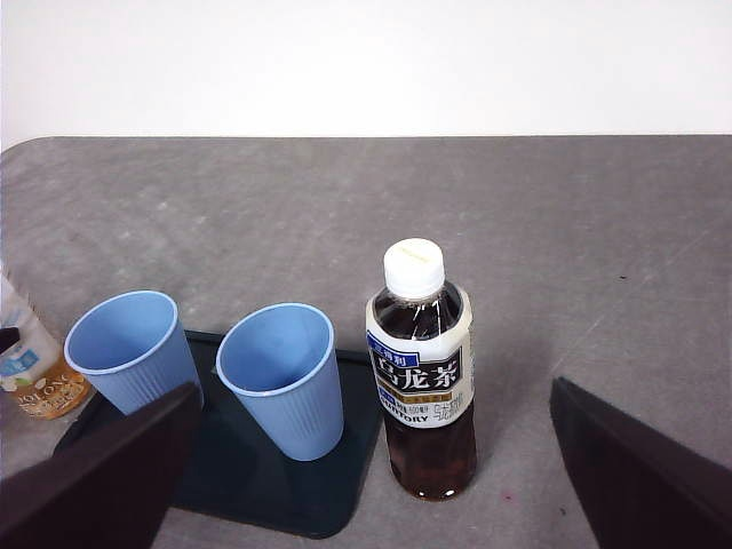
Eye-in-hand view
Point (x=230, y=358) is 3.9 inches above the table.
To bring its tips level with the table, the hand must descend 10.9 inches.
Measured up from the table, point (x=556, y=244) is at 0.0 inches.
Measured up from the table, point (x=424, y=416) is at 4.4 inches.
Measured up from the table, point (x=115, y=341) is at 3.2 inches.
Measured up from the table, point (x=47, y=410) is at 0.6 inches.
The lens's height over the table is 15.0 inches.
